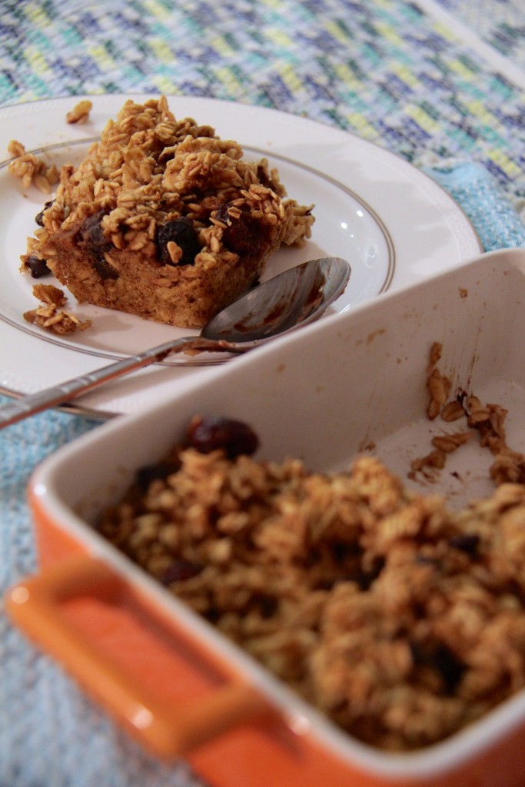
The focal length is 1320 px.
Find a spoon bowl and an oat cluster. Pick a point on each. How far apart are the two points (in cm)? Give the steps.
Spoon bowl: pixel (281, 302), depth ~ 39.2 cm
Oat cluster: pixel (54, 312), depth ~ 39.1 cm
Gap across the image ~ 6.7 cm
Depth gap = 39.2 - 39.1 = 0.1 cm
Straight-line distance = sqrt(gap across the image**2 + depth gap**2) = sqrt(6.7**2 + 0.1**2) = 6.7 cm
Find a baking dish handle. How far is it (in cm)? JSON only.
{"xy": [115, 680], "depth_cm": 24.9}
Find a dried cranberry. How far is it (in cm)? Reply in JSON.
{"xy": [222, 436], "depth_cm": 30.0}
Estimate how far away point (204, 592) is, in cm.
27.8
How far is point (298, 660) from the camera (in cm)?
26.7
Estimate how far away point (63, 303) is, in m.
0.401
